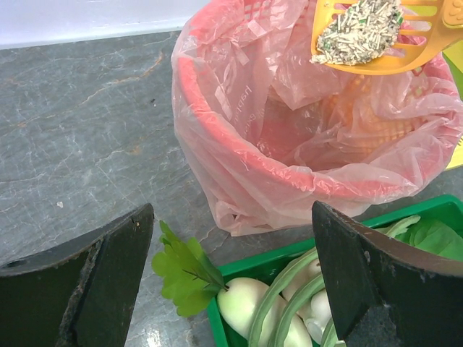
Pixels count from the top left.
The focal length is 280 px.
(1) Relative to my fingertips, how far to the side is the bagged bin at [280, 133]? Answer in metres.
Solution: right 0.065
(2) Relative to the hand, does the orange slotted litter scoop fall on the left or right?
Solution: right
(3) Figure out the distance from the fingertips to the white radish at [239, 301]. Answer in metres.
Solution: 0.173
(4) Along the gripper's pointing direction, would the orange slotted litter scoop lie beyond a 0.05 m advance? True or false?
Solution: true
(5) How far off is the bagged bin from whoever took this picture? Answer in metres.
Solution: 0.393
